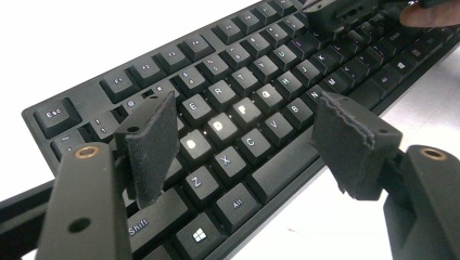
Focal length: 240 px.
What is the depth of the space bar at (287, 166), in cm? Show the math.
Physical size ~ 1.6 cm
Opposite edges: (278, 154), (296, 176)
Size in the image = sqrt((296 - 278)**2 + (176 - 154)**2) = 28 px
Depth = focal length * physical size / size in the image = 240 * 1.6 / 28 = 13.7 cm
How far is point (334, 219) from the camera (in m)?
0.14
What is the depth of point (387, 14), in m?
0.20
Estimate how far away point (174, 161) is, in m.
0.12
